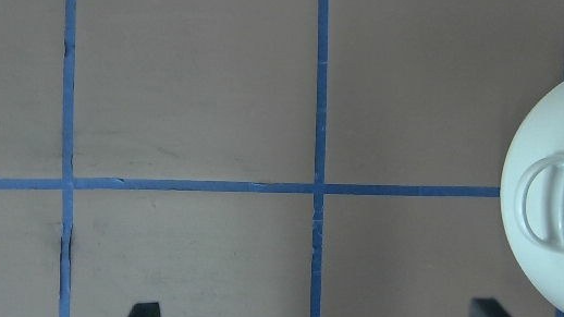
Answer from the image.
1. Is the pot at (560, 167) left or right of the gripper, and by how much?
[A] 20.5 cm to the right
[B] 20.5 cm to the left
[A] 20.5 cm to the right
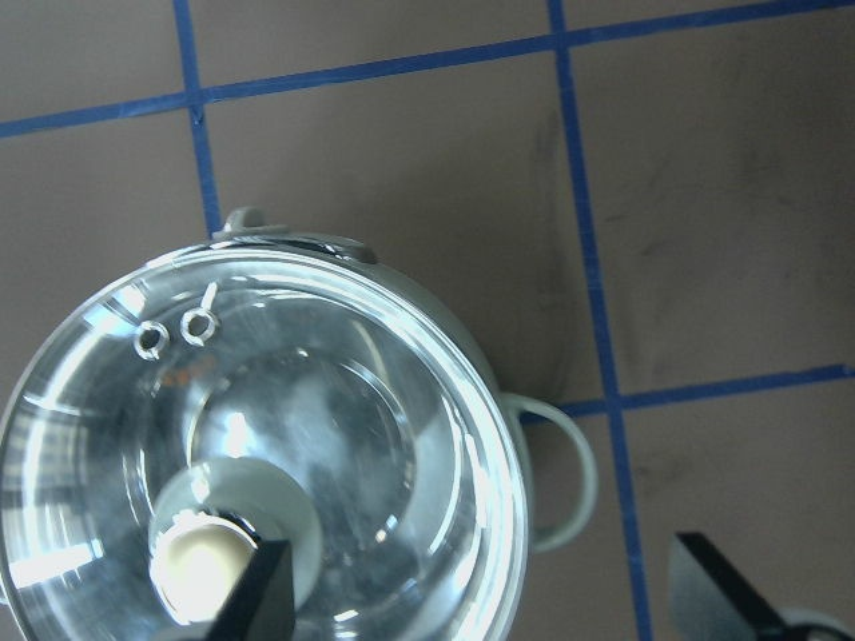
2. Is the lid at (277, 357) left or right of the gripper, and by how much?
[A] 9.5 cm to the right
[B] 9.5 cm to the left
[B] 9.5 cm to the left
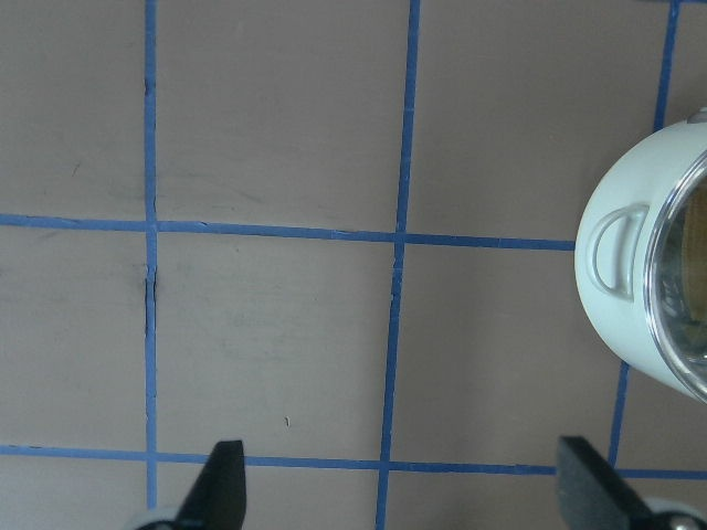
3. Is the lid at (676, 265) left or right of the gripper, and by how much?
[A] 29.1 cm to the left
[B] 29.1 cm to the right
[B] 29.1 cm to the right
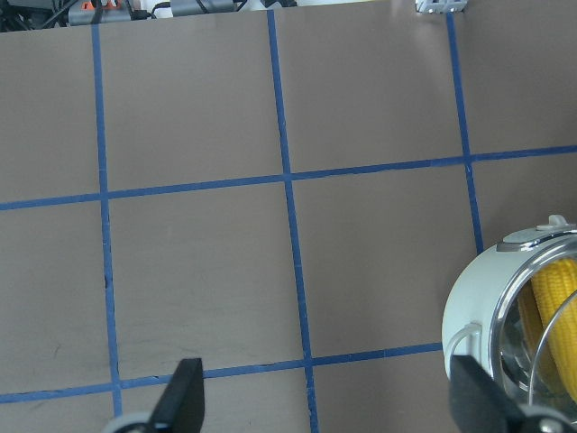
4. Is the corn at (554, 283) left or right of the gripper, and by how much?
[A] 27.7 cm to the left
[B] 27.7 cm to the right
[B] 27.7 cm to the right
